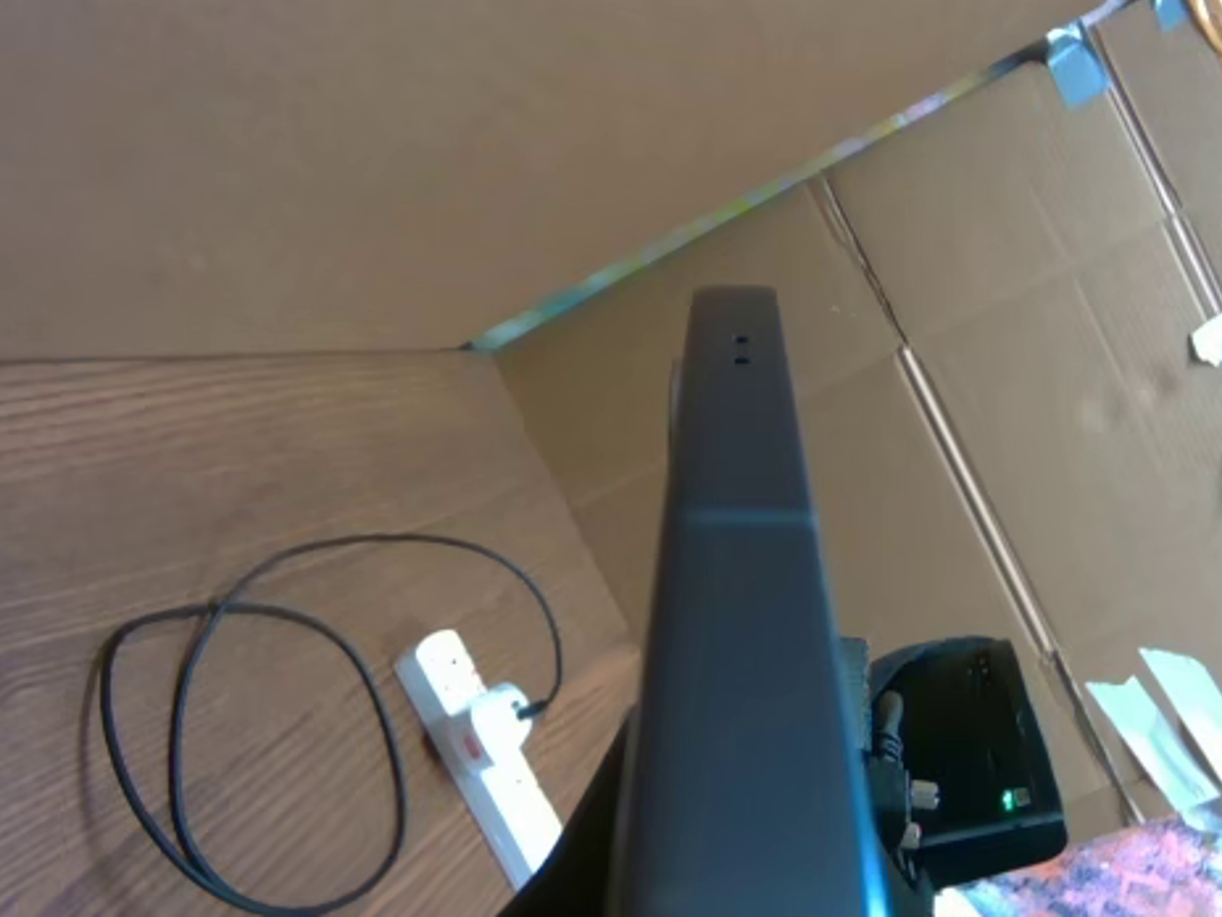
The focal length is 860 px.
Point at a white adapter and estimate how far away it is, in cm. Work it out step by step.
Position in the image: (467, 715)
Endpoints: (450, 774), (529, 731)
Size in pixels = √((529 − 450)² + (774 − 731)²) = 90 px
True size ≈ 6.6 cm
Depth = focal length × true size / size in pixels = 860 × 6.6 / 90 = 63.1 cm
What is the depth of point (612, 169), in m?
0.67
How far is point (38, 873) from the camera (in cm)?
38.0
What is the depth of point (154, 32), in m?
0.31
